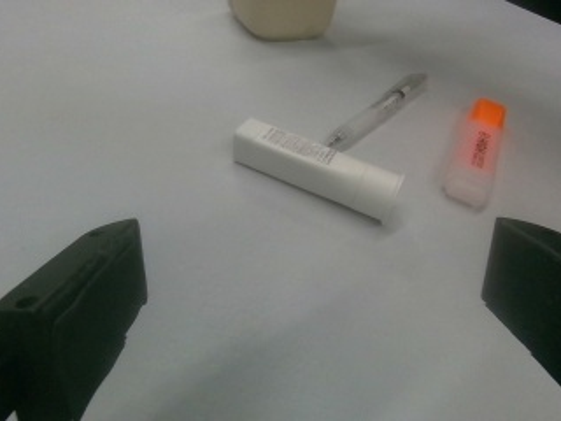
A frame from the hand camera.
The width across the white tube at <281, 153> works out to 2.3 cm.
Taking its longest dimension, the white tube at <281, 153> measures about 8.8 cm.
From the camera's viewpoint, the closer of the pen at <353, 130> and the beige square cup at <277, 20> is the pen.
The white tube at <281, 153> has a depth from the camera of 19.3 cm.
